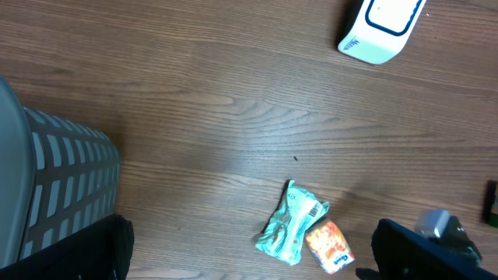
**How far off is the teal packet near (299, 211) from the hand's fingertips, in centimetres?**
31.9

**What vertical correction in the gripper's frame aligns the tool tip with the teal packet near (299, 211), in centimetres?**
20.1 down

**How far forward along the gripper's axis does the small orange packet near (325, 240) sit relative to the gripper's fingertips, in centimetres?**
22.1

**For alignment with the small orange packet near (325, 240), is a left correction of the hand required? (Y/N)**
N.

